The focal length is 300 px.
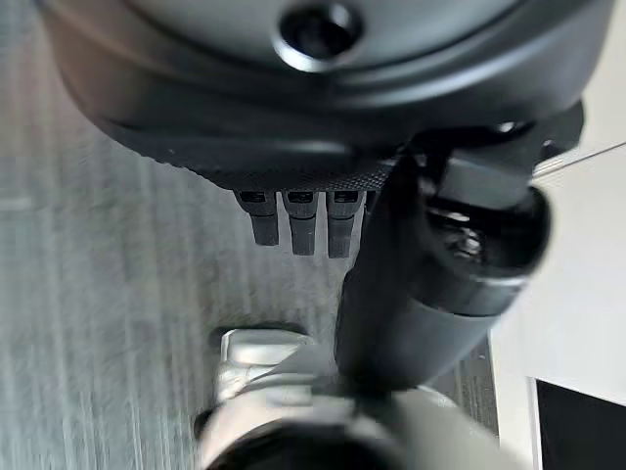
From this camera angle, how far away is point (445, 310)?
0.199ft

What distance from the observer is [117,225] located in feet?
1.76

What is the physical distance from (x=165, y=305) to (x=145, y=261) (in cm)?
8.7

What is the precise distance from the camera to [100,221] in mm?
532

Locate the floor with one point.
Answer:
(109, 245)

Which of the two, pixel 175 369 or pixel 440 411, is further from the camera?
pixel 175 369

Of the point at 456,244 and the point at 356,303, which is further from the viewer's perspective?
the point at 356,303

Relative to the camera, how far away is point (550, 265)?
53.6cm

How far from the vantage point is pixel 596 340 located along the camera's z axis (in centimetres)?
47.1

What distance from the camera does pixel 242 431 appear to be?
86 millimetres

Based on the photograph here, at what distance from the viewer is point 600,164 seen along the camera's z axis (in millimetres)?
450

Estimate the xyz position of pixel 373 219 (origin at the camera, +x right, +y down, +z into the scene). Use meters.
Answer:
(0.011, -0.006, 0.068)

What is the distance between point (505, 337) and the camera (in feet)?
2.11

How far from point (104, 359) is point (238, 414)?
58.2 centimetres

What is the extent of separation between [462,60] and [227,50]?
3.4cm

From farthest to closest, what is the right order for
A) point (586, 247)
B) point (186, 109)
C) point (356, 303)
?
1. point (586, 247)
2. point (356, 303)
3. point (186, 109)

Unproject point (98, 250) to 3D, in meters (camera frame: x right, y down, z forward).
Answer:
(-0.409, 0.006, 0.529)

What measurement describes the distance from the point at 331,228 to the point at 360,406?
0.09m
